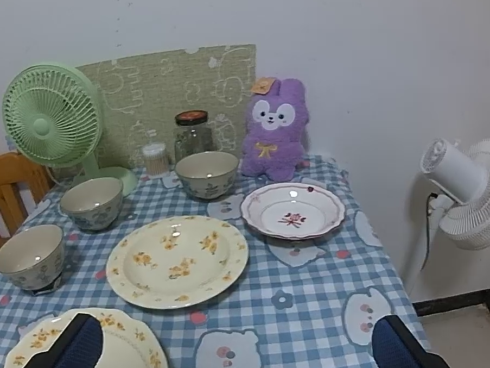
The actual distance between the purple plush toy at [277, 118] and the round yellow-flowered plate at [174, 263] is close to 365 mm.
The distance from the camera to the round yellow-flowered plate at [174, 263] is 499 mm.
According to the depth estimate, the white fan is 614 mm from the camera.
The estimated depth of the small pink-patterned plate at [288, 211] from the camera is 596 mm.
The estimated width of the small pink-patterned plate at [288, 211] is 175 mm.
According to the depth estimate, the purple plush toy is 662 mm from the camera.
